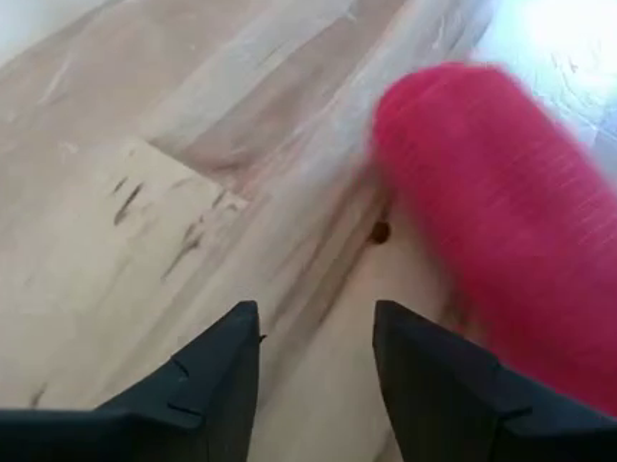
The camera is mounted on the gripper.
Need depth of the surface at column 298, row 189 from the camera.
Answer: About 14.5cm.
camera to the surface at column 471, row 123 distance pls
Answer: 11.8cm, roughly.
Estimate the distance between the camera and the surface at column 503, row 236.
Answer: Depth: 11.1cm.
